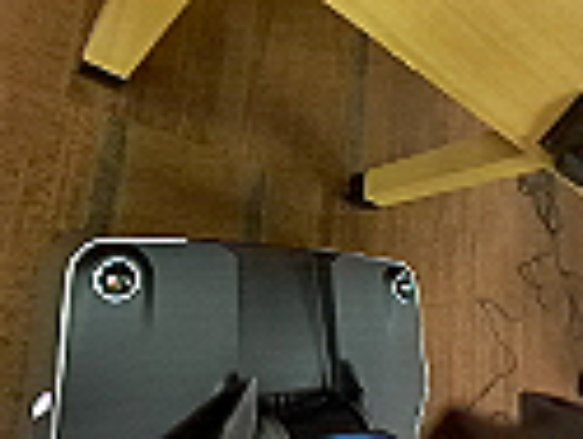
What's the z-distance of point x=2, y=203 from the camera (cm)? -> 73.8
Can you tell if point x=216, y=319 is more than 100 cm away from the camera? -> no
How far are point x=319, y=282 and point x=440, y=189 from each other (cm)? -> 39.3
